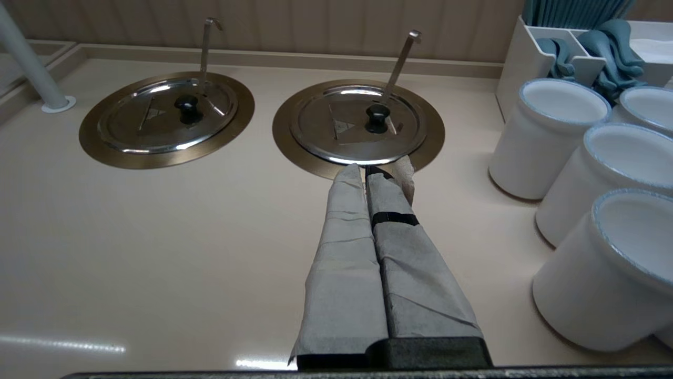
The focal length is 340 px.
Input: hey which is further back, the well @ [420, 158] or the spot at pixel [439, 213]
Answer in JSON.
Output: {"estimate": "well @ [420, 158]"}
